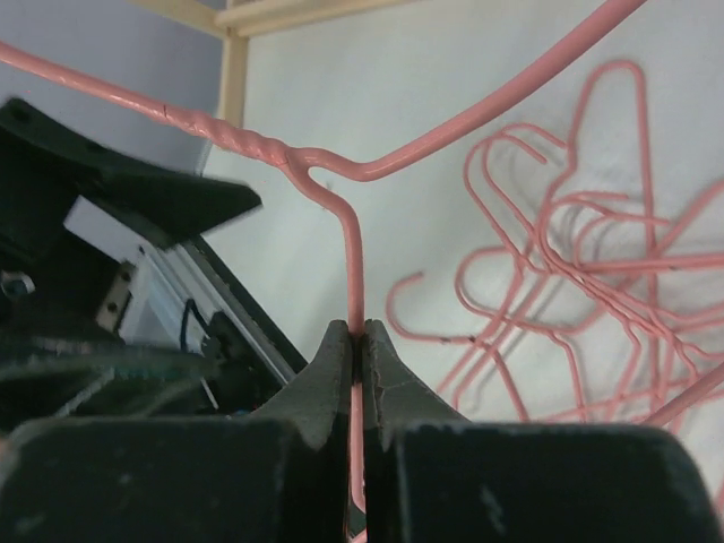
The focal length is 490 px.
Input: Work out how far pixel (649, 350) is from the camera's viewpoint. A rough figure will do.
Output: 327 millimeters.
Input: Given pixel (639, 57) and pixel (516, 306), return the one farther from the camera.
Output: Pixel (516, 306).
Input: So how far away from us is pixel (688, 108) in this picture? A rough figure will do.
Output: 305 millimeters.
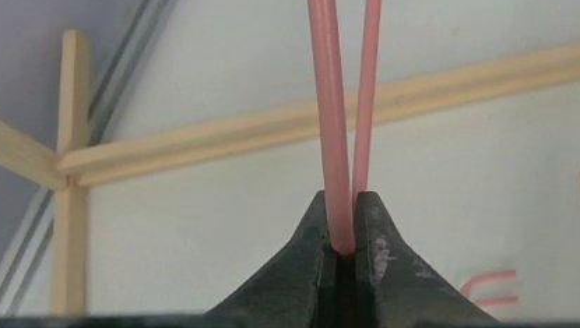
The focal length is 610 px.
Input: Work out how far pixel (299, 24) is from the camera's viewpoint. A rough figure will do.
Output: 512 millimeters.
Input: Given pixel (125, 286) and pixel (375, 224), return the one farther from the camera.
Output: Pixel (125, 286).
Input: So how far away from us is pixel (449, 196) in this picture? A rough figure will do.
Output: 437 millimeters.
